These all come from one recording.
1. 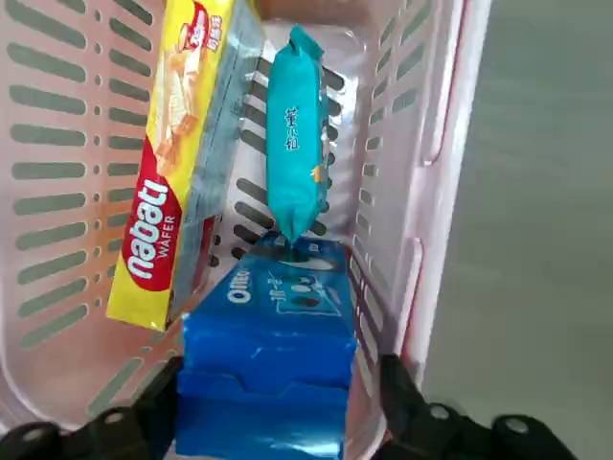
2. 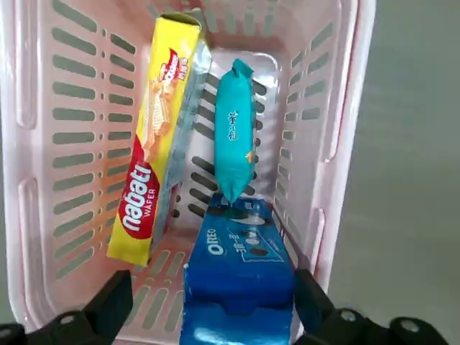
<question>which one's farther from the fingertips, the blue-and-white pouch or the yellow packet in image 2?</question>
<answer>yellow packet</answer>
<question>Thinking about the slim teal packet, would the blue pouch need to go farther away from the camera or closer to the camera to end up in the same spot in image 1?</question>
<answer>farther</answer>
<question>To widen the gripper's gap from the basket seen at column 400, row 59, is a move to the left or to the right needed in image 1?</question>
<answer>left</answer>
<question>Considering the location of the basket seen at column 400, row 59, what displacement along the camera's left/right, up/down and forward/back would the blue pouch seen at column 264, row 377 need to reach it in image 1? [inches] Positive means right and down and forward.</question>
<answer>2.4, -5.3, 2.3</answer>
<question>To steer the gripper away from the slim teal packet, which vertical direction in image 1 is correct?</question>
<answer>down</answer>
